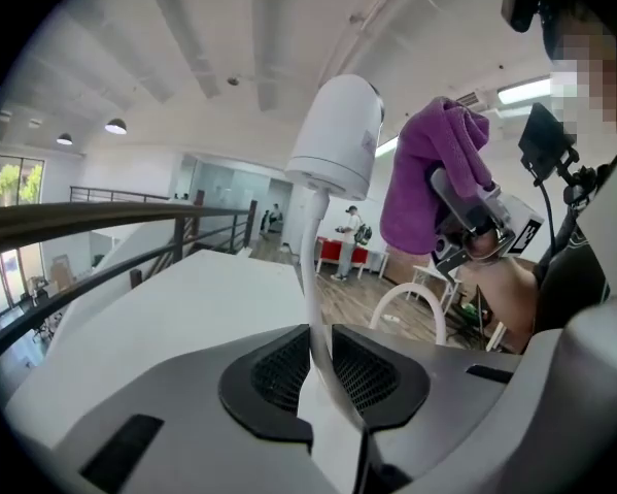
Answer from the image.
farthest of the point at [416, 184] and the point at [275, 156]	The point at [275, 156]
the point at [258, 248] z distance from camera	4540 mm
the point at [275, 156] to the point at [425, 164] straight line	4431 mm
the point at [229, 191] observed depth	5286 mm
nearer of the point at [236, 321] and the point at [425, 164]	The point at [425, 164]
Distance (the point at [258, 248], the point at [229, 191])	2629 mm
